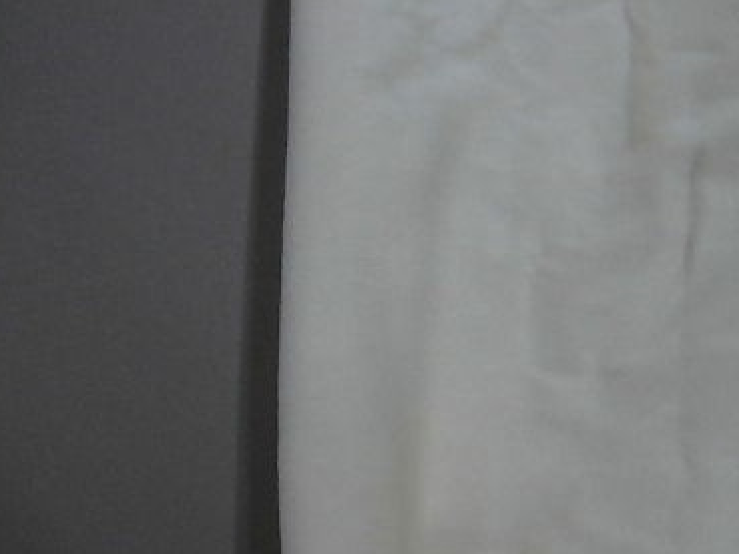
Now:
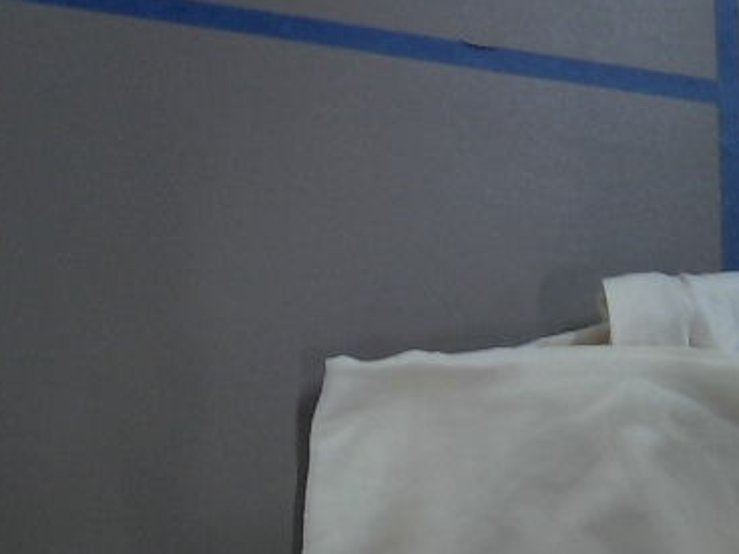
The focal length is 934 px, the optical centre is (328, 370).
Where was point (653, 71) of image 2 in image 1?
out of view
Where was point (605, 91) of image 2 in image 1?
out of view
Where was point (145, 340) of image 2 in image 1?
out of view
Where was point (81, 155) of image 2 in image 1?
out of view
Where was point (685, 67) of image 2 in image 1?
out of view
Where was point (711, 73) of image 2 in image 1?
out of view
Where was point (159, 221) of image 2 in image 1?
out of view
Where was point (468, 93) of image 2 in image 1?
out of view
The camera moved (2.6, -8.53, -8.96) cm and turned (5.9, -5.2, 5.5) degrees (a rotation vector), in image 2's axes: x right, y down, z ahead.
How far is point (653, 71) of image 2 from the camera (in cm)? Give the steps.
In image 1: out of view, so can't triangulate
Estimated depth ~ 33.6 cm
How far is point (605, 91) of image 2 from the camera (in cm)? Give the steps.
In image 1: out of view, so can't triangulate
Estimated depth ~ 33.2 cm
